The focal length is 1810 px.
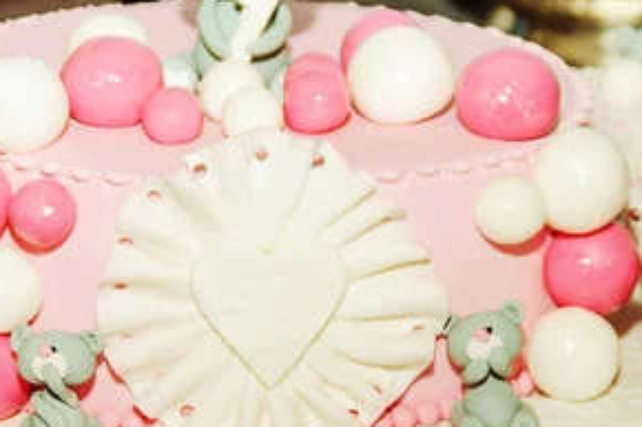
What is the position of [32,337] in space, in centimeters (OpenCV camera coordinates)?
(-13, 5, 78)

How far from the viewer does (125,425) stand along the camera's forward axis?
80cm

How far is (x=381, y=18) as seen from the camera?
0.94 meters

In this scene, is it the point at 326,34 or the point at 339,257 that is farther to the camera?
the point at 326,34

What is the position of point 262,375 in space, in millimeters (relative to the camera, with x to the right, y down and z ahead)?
(-26, 70, 785)

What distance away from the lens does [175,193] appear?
0.77 meters

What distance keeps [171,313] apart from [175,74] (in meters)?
0.15

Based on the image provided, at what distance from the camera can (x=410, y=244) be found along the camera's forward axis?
79 cm

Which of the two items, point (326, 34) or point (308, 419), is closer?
point (308, 419)

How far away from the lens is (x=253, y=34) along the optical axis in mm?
873

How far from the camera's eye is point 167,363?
2.60 ft

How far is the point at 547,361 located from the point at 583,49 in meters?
0.38

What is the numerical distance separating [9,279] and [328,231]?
142mm

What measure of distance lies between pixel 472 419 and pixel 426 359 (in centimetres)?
3

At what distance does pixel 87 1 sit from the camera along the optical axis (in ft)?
4.48

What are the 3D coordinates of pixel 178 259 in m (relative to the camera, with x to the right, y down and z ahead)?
(-0.06, 0.02, 0.78)

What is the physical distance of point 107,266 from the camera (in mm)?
784

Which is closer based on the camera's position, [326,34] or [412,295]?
[412,295]

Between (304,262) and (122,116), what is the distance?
5.2 inches

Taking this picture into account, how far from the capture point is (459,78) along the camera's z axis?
2.93 feet

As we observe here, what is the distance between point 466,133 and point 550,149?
5cm
